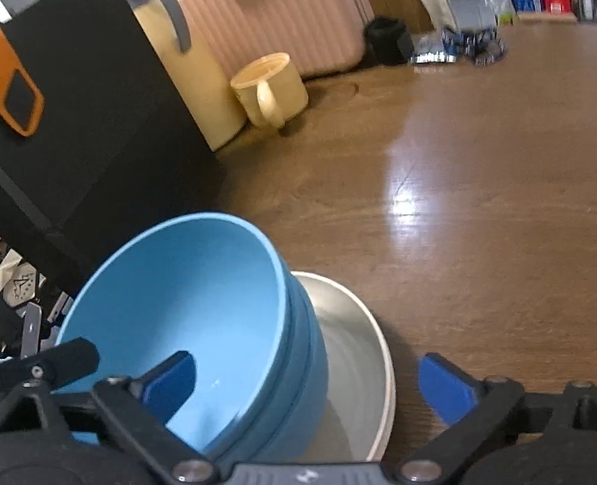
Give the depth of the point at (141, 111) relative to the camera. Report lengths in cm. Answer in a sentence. The point at (141, 111) is at a depth of 42.2 cm.
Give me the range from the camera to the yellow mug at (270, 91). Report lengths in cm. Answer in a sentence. The estimated depth of the yellow mug at (270, 91) from the camera is 49.6 cm.
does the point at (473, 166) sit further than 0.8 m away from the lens no
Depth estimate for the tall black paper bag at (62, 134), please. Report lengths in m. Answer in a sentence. From the lens, the tall black paper bag at (62, 134) is about 0.322 m away.
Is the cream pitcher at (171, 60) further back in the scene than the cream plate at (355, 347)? yes
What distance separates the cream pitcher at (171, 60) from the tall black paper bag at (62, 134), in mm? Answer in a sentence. The tall black paper bag at (62, 134) lies at a distance from the cream pitcher at (171, 60) of about 215 mm.
